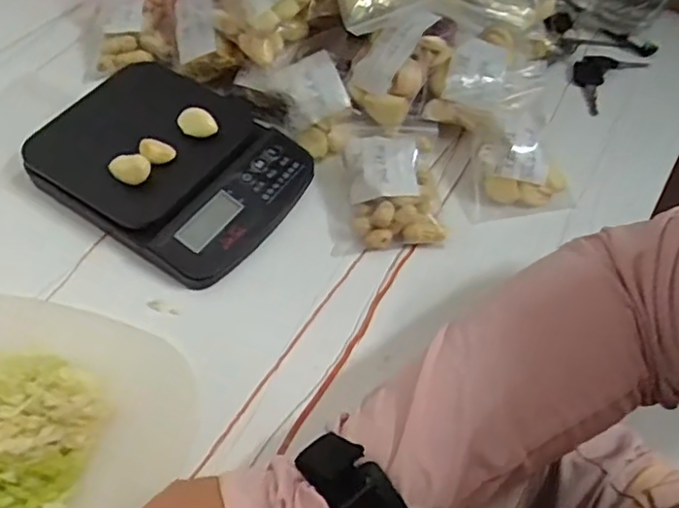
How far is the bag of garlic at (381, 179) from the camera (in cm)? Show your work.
Edge pixels: (319, 182), (436, 183)
True size ≈ 8.4 cm
Size in the image = √((436 - 319)² + (183 - 182)²) = 117 px
Focal length ≈ 610 px
Depth = focal length × true size / size in the image = 610 × 8.4 / 117 = 43.8 cm
